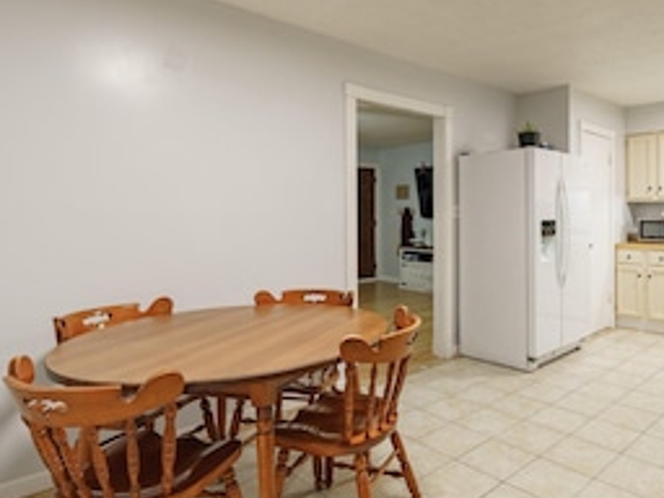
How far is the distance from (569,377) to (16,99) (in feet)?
11.6

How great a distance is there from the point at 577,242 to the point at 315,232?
216 centimetres

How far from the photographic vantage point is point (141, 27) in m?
2.82

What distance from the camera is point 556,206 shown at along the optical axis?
11.6ft

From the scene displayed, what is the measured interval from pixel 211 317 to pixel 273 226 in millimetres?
889

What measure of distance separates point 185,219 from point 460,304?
7.29 feet

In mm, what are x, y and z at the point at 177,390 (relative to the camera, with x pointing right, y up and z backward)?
(-343, -369, -1533)

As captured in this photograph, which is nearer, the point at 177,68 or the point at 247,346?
the point at 247,346

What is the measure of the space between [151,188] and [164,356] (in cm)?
125

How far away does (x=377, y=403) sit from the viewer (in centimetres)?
192

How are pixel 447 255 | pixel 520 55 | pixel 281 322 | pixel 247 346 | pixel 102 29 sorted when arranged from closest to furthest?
1. pixel 247 346
2. pixel 281 322
3. pixel 102 29
4. pixel 520 55
5. pixel 447 255

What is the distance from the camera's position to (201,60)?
9.74 ft

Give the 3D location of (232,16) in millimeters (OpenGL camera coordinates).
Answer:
(-458, 1385, -3035)

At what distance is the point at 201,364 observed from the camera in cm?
177

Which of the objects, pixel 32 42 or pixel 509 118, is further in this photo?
pixel 509 118

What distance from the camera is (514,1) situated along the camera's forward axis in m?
2.46

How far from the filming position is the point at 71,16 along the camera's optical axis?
2682 mm

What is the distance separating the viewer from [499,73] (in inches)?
148

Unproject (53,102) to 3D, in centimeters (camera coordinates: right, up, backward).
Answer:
(-114, 71, -267)

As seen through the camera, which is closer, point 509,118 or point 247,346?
point 247,346

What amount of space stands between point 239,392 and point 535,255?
2533mm

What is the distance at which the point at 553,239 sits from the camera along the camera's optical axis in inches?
140

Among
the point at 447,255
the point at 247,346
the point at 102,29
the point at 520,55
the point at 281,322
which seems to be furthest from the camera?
the point at 447,255
